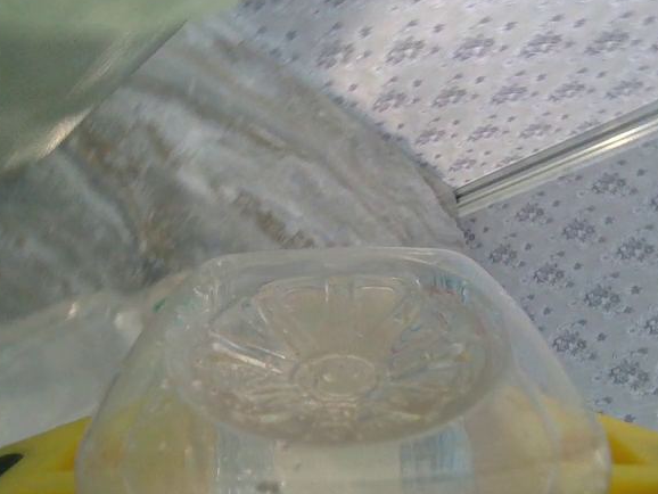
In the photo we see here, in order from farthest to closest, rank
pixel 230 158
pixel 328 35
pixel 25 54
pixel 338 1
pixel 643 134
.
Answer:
pixel 643 134 → pixel 328 35 → pixel 338 1 → pixel 230 158 → pixel 25 54

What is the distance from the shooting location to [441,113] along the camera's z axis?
656mm

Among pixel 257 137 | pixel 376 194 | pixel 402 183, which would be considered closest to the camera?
pixel 257 137

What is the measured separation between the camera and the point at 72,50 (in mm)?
135

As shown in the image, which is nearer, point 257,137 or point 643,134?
point 257,137

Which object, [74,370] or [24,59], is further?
[74,370]

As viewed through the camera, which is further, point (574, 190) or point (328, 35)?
point (574, 190)

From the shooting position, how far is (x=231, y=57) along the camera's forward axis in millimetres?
438

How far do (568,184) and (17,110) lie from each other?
79.1 centimetres

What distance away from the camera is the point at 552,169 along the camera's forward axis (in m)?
0.762

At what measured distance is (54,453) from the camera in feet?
0.212

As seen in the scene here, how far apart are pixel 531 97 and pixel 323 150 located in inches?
13.50

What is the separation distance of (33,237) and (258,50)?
32.2 centimetres

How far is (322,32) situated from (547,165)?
1.559 ft

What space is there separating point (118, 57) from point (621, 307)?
28.79 inches

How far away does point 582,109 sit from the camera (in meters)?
0.671

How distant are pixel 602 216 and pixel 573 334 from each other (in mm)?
194

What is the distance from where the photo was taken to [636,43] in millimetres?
560

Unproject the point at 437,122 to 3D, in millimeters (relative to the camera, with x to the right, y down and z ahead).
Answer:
(166, -190, 675)

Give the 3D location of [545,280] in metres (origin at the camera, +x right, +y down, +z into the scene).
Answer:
(0.362, 0.056, 0.738)

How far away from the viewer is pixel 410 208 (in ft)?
2.079

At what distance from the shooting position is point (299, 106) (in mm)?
504

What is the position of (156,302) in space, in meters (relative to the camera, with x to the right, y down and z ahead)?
(-0.113, 0.036, 0.293)
